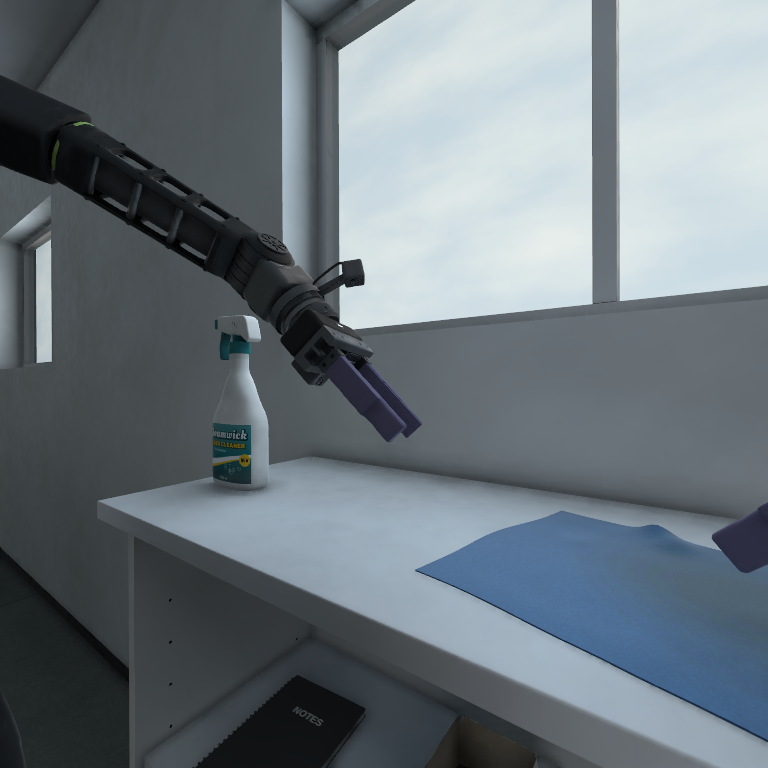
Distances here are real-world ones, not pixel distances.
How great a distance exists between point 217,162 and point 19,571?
99.93 inches

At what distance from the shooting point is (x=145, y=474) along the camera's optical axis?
1.34m

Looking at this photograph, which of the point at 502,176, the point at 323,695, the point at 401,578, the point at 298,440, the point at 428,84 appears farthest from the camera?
the point at 428,84

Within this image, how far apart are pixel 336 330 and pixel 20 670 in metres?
2.00

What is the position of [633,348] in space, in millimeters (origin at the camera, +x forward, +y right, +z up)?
(526, 330, 47)

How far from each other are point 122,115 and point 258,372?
3.993ft

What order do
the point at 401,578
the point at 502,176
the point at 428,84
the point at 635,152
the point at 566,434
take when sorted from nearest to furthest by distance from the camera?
the point at 401,578 < the point at 566,434 < the point at 635,152 < the point at 502,176 < the point at 428,84

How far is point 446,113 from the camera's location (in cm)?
398.6

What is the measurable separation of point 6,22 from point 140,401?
173.5 cm

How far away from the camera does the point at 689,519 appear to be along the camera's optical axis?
0.47 metres

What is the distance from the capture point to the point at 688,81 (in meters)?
2.87

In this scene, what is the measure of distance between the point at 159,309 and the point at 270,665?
106.3 centimetres

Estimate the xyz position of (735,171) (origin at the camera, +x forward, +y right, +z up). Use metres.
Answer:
(2.720, 2.409, 1.457)

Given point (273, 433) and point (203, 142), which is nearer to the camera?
point (273, 433)

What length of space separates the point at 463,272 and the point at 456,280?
0.329ft

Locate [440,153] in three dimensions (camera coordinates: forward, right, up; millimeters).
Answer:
(4027, 573, 2339)

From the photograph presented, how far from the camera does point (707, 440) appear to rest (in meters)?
0.48

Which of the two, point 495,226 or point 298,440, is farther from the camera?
point 495,226

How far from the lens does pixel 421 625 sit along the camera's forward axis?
0.26 metres

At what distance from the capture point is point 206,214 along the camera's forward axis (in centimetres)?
44.3

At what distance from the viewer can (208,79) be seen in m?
1.11

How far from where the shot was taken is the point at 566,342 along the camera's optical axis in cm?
57.3

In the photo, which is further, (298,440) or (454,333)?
(298,440)
